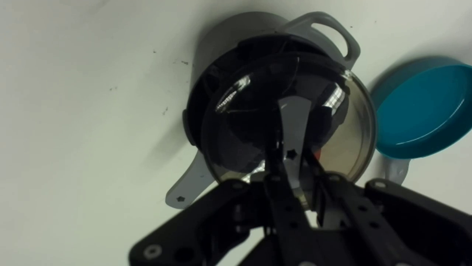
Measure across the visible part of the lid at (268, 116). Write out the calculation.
Actual span ≈ 10.6 cm
Opposite edges: (204, 116), (374, 116)
Span in the image = 374 − 204 = 170 px
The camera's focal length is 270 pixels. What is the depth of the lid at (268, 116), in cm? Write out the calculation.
Distance from the camera = focal length × actual span / span in the image = 270 × 10.6 / 170 = 16.8 cm
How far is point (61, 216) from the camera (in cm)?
36.6
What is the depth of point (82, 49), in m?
0.24
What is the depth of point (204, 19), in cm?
23.2
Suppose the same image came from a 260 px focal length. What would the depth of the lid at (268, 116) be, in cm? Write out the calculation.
Distance from the camera = focal length × actual span / span in the image = 260 × 10.6 / 170 = 16.2 cm
